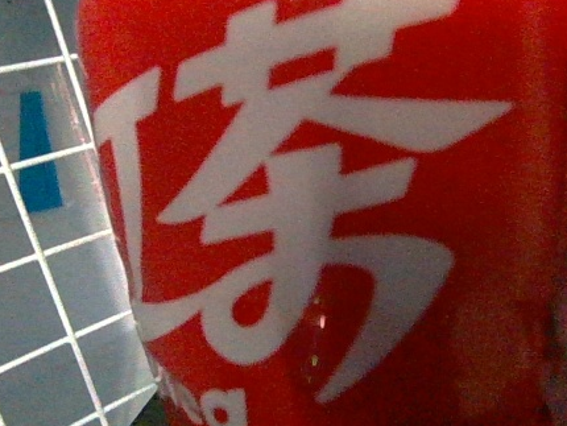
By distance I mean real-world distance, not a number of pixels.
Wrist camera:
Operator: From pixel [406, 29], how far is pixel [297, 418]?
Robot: Approx. 5 centimetres
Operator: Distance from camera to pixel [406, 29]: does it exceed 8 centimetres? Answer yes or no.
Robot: No
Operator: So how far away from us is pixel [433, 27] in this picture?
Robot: Approx. 6 centimetres
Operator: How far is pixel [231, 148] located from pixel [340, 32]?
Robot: Approx. 2 centimetres
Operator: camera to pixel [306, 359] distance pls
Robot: Approx. 6 centimetres
